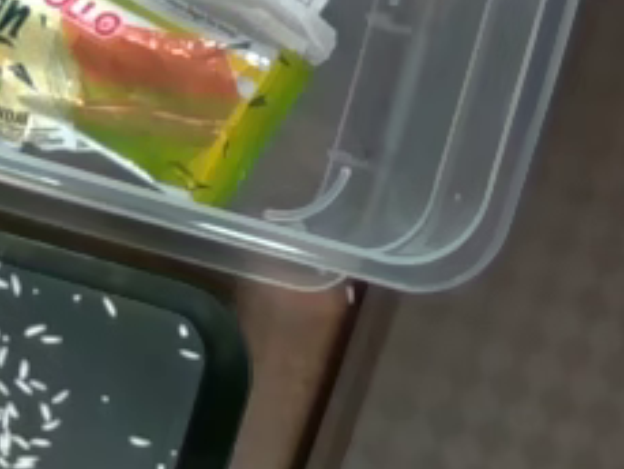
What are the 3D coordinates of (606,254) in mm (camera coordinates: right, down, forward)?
(101, 8, 315)

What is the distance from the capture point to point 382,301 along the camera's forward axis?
29.7 centimetres

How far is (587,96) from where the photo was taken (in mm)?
316

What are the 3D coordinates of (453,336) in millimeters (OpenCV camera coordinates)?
(47, 35, 302)

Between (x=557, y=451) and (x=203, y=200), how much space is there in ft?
0.498

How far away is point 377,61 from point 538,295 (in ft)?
0.315

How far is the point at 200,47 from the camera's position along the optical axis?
0.854 ft

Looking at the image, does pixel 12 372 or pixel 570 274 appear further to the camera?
pixel 570 274

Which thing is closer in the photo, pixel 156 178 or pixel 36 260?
pixel 156 178

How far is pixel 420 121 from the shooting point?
28.0 cm

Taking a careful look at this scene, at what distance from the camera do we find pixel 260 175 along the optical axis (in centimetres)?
28.7

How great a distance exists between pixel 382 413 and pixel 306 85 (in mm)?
110

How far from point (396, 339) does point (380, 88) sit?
3.25 inches

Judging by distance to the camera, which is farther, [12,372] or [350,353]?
[350,353]

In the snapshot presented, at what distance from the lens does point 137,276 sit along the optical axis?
0.283 m

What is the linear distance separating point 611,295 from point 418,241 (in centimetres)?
13.8

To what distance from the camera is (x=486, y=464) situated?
0.302 m

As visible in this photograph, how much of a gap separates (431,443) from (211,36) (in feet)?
0.493

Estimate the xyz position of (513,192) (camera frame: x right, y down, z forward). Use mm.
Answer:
(43, -9, 198)

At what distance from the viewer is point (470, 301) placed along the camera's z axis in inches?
11.98

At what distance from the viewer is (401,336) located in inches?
11.76

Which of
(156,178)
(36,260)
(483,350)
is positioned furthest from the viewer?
(483,350)

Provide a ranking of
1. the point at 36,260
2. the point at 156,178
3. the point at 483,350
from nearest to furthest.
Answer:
the point at 156,178 < the point at 36,260 < the point at 483,350
